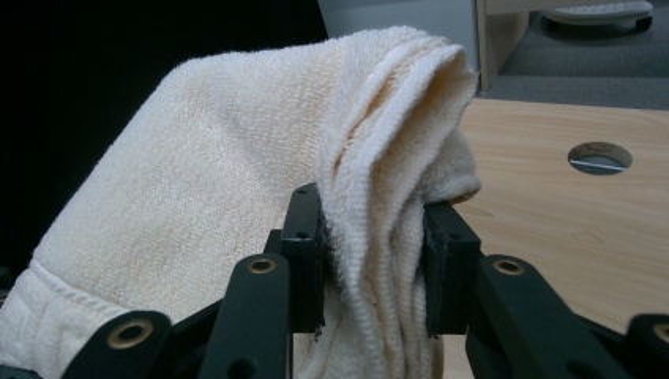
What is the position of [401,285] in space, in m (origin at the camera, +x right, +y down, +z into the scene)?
(0.016, 0.023, 0.082)

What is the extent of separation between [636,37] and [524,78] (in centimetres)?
44.1

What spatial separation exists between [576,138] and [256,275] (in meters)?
0.40

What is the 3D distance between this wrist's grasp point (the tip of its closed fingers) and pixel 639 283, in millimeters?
251

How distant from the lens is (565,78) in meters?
1.33

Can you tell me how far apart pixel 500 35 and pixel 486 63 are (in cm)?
17.4

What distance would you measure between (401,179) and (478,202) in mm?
286

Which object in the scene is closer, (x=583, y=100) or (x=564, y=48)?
(x=583, y=100)

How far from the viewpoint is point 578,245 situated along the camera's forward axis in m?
0.27

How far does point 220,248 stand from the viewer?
4.20 inches

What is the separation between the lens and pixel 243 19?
121.7cm

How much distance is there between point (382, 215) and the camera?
0.08m

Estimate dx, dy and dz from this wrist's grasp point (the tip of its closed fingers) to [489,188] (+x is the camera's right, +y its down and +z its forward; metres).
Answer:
(0.148, -0.007, 0.232)

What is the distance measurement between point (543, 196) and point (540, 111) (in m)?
0.14

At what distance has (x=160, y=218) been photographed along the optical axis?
11.2cm

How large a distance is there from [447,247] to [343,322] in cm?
3.1

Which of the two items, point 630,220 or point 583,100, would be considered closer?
point 630,220

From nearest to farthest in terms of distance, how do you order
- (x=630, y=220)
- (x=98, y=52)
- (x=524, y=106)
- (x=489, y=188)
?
(x=630, y=220) < (x=489, y=188) < (x=524, y=106) < (x=98, y=52)

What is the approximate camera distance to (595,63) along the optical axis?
4.374ft

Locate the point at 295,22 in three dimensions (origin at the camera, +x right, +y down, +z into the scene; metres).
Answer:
(-0.153, -0.667, 1.373)

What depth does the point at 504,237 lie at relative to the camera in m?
0.30

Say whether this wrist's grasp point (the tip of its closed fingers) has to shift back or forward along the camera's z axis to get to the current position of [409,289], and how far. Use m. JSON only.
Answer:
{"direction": "back", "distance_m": 0.030}

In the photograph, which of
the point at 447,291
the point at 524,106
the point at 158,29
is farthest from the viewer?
the point at 158,29

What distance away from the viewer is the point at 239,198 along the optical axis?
4.25 inches

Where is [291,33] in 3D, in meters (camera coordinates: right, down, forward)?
(-0.171, -0.620, 1.368)

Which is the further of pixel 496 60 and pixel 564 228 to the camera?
pixel 496 60

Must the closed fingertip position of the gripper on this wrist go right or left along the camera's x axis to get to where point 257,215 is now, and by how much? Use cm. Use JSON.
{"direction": "left", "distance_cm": 3.2}
